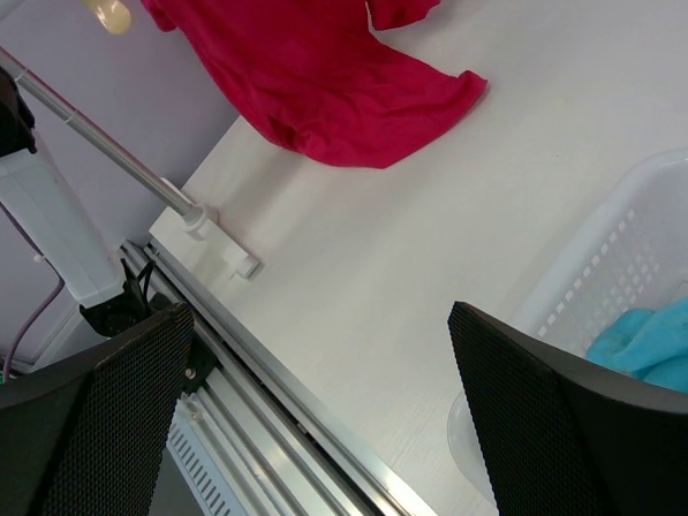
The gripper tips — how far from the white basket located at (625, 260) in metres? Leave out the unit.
0.279
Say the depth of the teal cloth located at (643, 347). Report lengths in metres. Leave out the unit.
0.301
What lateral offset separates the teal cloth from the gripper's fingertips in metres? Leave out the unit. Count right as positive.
0.218
